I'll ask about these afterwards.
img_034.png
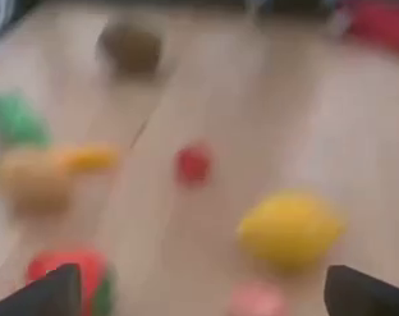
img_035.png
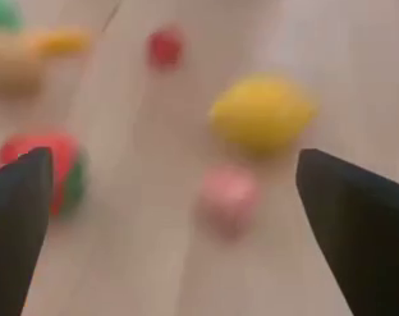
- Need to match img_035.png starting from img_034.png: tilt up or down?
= down
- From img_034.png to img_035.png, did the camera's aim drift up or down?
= down
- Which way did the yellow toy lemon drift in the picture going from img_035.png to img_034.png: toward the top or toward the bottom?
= toward the bottom
